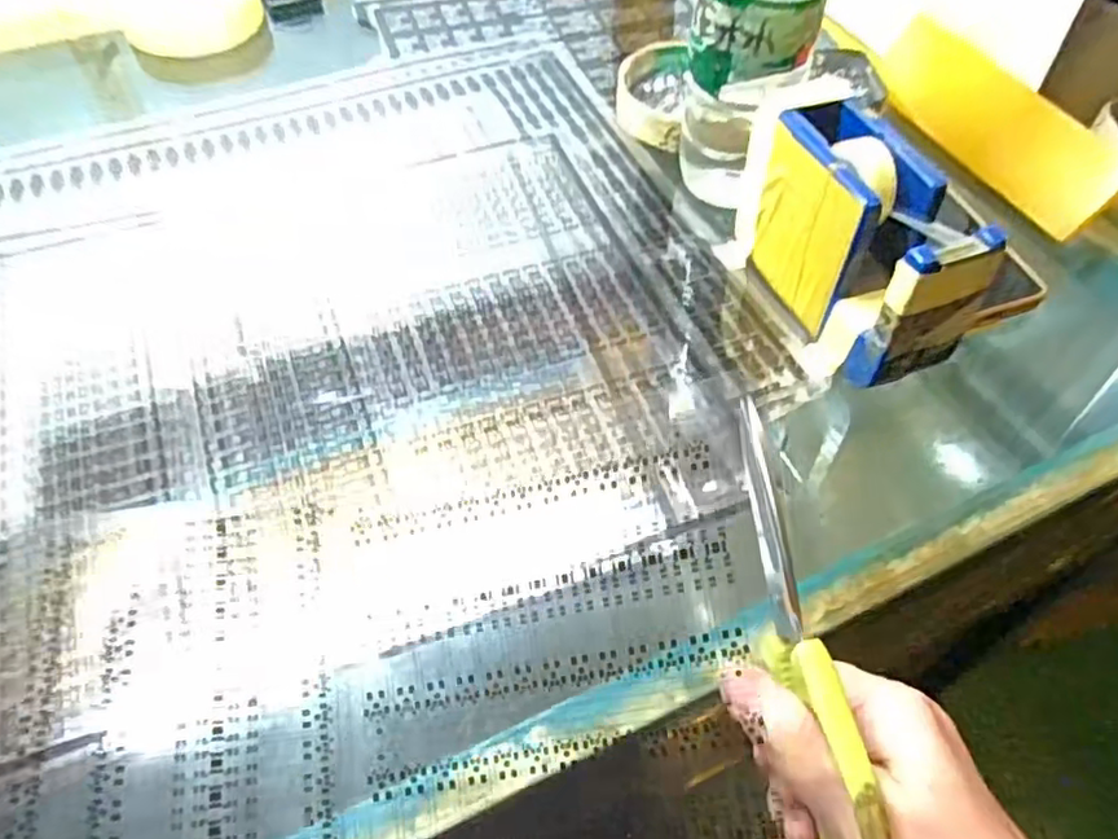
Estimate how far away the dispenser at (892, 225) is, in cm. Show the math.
Edges: (773, 124), (977, 323)
True span ~ 13.6 cm
Span in the image = sqrt((977 - 773)**2 + (323 - 124)**2) = 285 px
Focal length ~ 770 px
Depth = focal length * true span / span in the image = 770 * 13.6 / 285 = 36.7 cm
